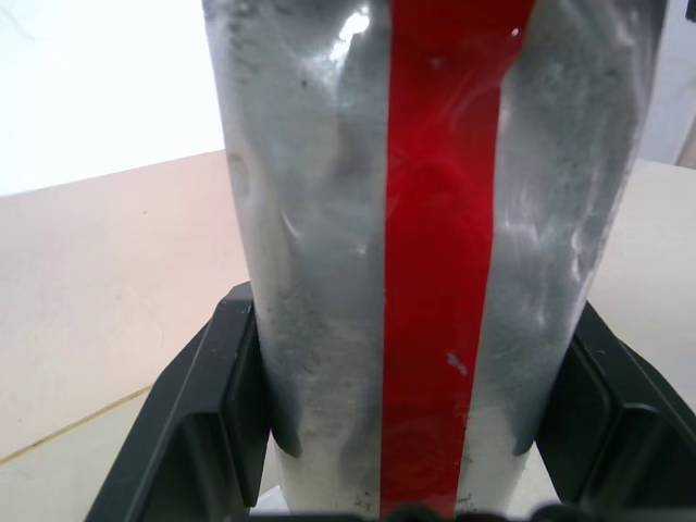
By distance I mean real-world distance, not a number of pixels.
Any idea how far pixel <367, 459> is from pixel <321, 467>?
=> 9 mm.
Let me check the distance from pixel <223, 464> to the jar seen at <327, 249>.
[A] 35 mm [B] 67 mm
=> [A] 35 mm
Camera-to-pixel <449, 443> range?
[A] 118 mm [B] 65 mm
=> [B] 65 mm
What depth does the camera see the jar seen at <327, 249> at?
[A] 115 mm [B] 54 mm [C] 25 mm
=> [B] 54 mm
